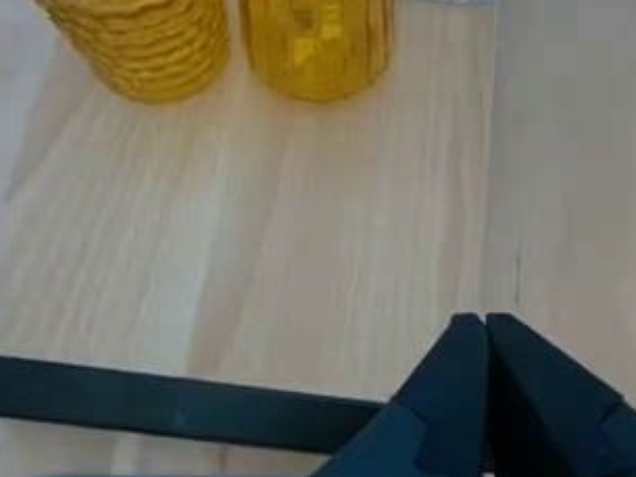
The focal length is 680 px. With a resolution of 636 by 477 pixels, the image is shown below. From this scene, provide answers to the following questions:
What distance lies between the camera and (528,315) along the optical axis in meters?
0.317

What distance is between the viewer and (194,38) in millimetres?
262

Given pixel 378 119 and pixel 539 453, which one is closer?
pixel 539 453

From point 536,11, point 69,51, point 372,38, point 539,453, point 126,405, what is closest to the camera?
point 539,453

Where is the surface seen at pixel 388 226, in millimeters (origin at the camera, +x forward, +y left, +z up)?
(280, -30, 5)

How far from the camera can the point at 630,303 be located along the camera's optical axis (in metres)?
0.317

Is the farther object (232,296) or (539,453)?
(232,296)

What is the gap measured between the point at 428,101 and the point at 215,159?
0.096 metres

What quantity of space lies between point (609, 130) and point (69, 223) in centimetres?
26.7

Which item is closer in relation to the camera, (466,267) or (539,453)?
(539,453)

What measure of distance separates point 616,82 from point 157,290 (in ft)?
0.864

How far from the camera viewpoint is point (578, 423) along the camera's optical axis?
0.216 ft

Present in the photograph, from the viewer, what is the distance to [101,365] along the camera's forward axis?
26.7cm

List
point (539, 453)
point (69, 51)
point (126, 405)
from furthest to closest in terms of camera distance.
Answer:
point (69, 51), point (126, 405), point (539, 453)

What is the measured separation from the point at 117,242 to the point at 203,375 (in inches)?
2.51

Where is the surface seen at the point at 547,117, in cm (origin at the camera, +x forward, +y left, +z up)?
(34.8, -12.3, 6.5)

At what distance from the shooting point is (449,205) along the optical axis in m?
0.282

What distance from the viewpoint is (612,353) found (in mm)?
310

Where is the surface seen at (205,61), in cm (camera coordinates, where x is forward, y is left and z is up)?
(27.8, 4.4, 7.1)

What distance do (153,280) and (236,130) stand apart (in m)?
0.071

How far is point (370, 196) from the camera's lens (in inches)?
11.18

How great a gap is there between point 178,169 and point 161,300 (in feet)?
0.181

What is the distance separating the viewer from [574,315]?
316mm
